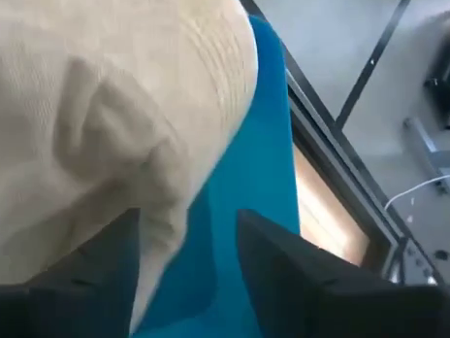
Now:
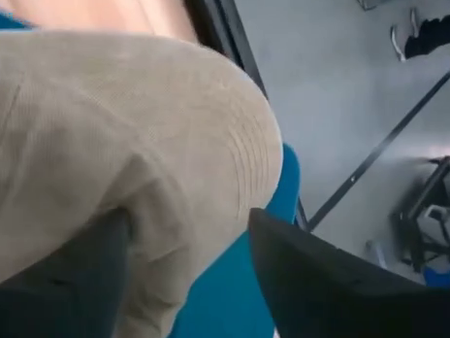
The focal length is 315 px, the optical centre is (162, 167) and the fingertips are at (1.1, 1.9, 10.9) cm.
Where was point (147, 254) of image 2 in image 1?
[134, 160]
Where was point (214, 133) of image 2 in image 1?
[164, 21]
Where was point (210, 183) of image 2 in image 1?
[173, 74]
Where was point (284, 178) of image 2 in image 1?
[265, 59]
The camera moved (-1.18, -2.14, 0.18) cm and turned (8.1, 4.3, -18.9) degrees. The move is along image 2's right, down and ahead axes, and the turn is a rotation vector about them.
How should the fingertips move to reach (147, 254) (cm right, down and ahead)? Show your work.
In image 1: (134, 160)
Lens distortion: small
Without the rotation = (134, 160) rotated by (-8.1, -4.3, 18.9) degrees = (107, 191)
Disparity in y = 191 - 254 = -63 px
Pixels from centre = 191 - 167 = 24 px
Depth = (focal length * move down - pixels from centre * move ahead) / disparity = (315 * (-2.14) - 24 * 0.18) / (-63) = (-674.1 - 4.32) / (-63) = -678.42 / (-63) = 10.8 cm
Right of the camera = (x - centre x) * depth / focal length = (147 - 162) * 10.8 / 315 = -0.5 cm
Down from the camera = (y - centre y) * depth / focal length = (254 - 167) * 10.8 / 315 = 3.0 cm
From the fingertips = (right, down, depth) - fingertips = (-0.5, 3.0, 10.8) - (1.1, 1.9, 10.9) = (-1.6, 1.1, -0.1) cm
Between the fingers? maybe
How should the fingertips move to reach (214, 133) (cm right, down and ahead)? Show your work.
In image 1: (164, 21)
Lens distortion: small
Without the rotation = (164, 21) rotated by (-8.1, -4.3, 18.9) degrees = (179, 76)
Disparity in y = 76 - 133 = -57 px
Pixels from centre = 76 - 167 = -91 px
Depth = (focal length * move down - pixels from centre * move ahead) / disparity = (315 * (-2.14) - (-91) * 0.18) / (-57) = (-674.1 - (-16.38)) / (-57) = -657.72 / (-57) = 11.5 cm
Right of the camera = (x - centre x) * depth / focal length = (214 - 162) * 11.5 / 315 = 1.9 cm
Down from the camera = (y - centre y) * depth / focal length = (133 - 167) * 11.5 / 315 = -1.2 cm
From the fingertips = (right, down, depth) - fingertips = (1.9, -1.2, 11.5) - (1.1, 1.9, 10.9) = (0.8, -3.1, 0.6) cm
Between the fingers? no
